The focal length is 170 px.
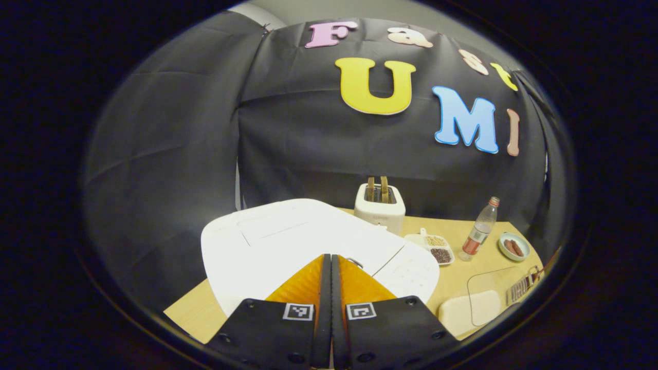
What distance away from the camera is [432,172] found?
596 mm

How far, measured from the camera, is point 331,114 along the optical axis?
62.6 cm

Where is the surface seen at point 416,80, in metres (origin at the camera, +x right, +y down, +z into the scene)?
(0.371, -0.520, 0.487)

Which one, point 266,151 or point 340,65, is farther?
point 266,151

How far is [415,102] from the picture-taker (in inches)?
20.58

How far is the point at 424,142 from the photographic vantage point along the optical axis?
1.852ft

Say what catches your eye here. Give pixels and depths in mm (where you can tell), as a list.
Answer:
- clear container (493, 293)
- wooden table (462, 272)
- white toaster (381, 205): 411 mm
- small lid button (354, 263)
- bottle (479, 231)
- white rice cooker (288, 239)

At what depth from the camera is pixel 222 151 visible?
0.683 m

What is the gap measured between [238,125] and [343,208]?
0.753 metres

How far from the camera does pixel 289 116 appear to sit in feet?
2.193

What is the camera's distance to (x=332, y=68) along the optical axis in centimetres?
55.2

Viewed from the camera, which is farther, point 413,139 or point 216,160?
point 216,160

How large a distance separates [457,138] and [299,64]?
2.701 feet

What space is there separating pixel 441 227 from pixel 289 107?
900 millimetres

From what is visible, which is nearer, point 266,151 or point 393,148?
point 393,148

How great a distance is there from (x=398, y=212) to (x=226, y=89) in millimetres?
983

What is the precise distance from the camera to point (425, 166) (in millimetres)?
595

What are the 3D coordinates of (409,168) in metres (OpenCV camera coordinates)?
(0.333, -0.091, 0.619)
